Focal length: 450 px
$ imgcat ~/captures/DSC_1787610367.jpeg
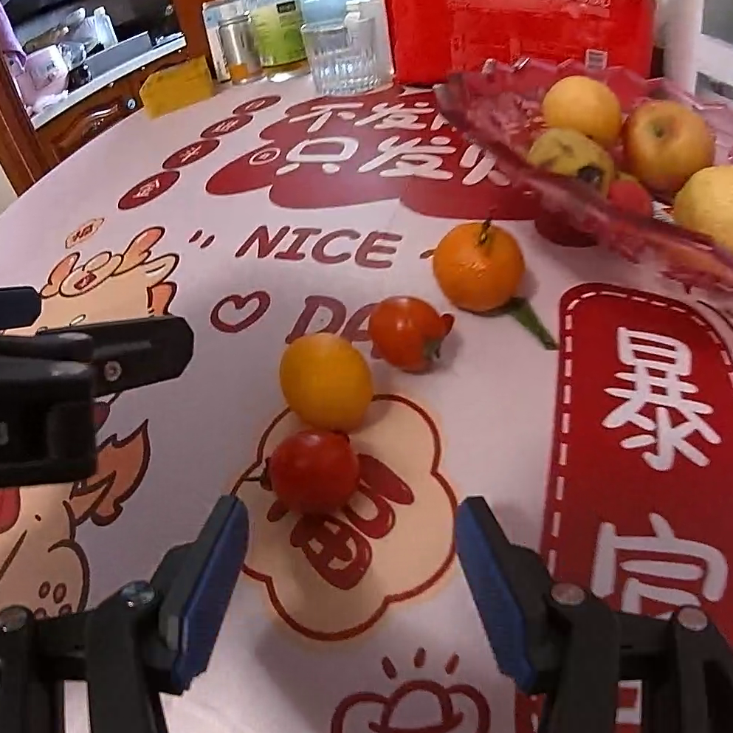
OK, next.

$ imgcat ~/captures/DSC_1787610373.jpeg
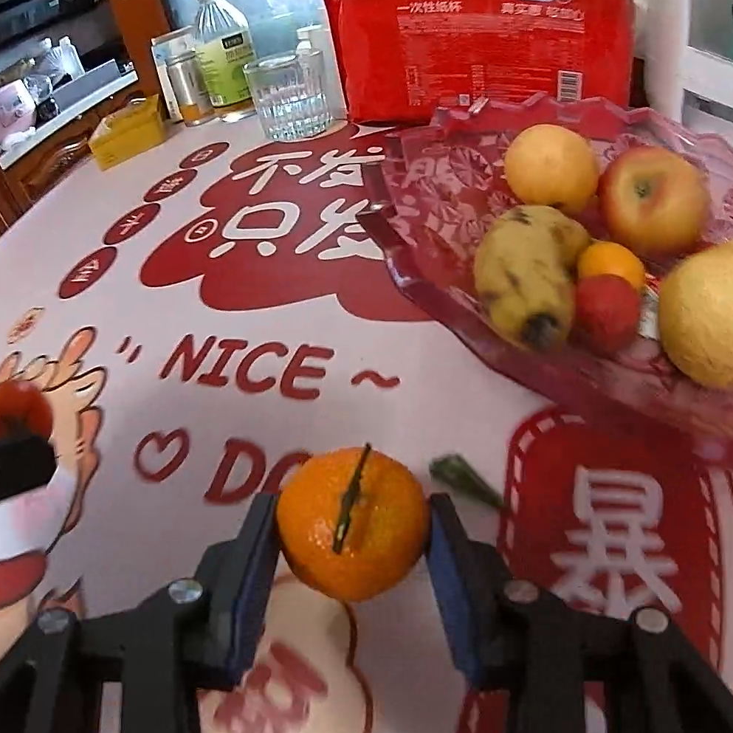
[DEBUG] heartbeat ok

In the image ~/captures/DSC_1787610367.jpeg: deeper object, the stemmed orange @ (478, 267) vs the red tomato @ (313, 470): the stemmed orange
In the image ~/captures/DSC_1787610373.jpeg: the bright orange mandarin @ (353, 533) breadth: 4 centimeters
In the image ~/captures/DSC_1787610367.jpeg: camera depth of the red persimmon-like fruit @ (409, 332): 16 centimeters
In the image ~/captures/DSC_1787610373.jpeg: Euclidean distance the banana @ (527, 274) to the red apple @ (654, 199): 13 centimeters
